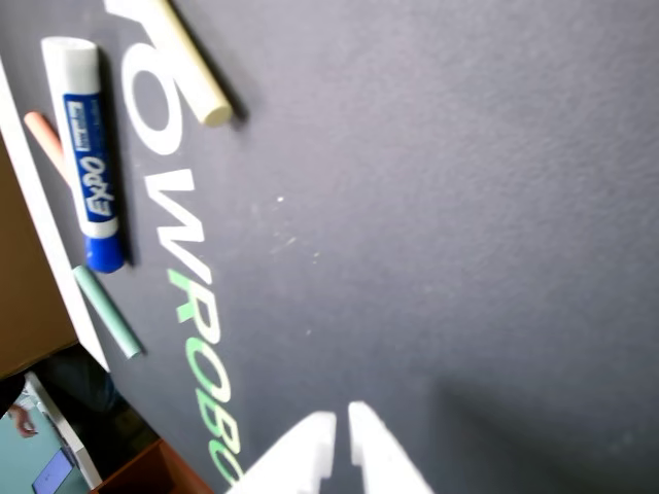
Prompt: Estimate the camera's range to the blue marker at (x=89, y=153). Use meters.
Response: 0.159 meters

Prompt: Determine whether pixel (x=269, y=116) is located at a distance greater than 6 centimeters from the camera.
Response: yes

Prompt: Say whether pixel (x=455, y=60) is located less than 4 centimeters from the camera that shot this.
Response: no

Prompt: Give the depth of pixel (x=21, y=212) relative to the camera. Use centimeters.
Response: 40.3 centimeters

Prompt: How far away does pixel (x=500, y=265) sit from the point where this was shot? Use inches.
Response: 2.9 inches

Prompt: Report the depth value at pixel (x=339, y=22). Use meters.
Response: 0.076 meters

